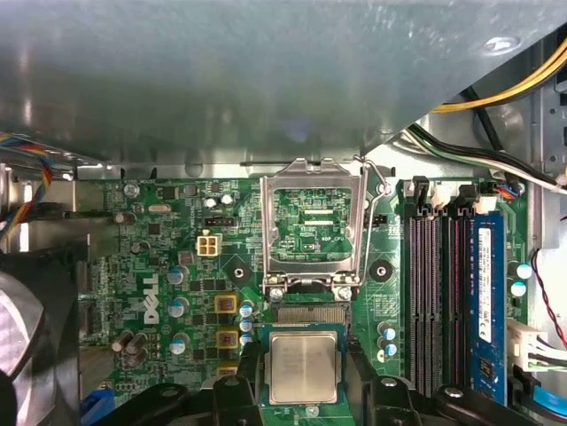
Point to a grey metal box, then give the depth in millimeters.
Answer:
(221, 80), 72 millimeters

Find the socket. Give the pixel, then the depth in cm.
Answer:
(305,312), 18.3 cm

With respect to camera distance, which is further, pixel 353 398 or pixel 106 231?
pixel 106 231

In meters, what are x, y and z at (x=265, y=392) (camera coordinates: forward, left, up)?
(0.148, 0.008, -0.075)

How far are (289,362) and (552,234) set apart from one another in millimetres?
163

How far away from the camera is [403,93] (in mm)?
80

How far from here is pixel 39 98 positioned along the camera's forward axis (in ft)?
0.27

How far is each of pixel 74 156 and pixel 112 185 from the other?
2.6 centimetres

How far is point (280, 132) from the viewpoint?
0.12 meters

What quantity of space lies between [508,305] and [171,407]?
176mm

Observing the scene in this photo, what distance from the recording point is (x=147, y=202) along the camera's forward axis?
0.602ft

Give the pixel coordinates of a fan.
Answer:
(19,337)

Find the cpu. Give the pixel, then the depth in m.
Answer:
[303,365], 0.147 m

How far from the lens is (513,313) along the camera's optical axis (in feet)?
0.61

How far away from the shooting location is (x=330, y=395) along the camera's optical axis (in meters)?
0.15

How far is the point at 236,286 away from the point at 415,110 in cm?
12.7

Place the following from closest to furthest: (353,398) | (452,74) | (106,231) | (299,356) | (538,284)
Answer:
(452,74), (353,398), (299,356), (106,231), (538,284)

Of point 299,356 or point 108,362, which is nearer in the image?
point 299,356

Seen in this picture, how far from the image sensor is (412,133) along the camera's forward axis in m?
0.18

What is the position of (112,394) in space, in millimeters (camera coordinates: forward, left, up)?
(183, 90, -93)

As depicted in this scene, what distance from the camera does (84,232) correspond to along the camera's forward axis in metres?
0.15
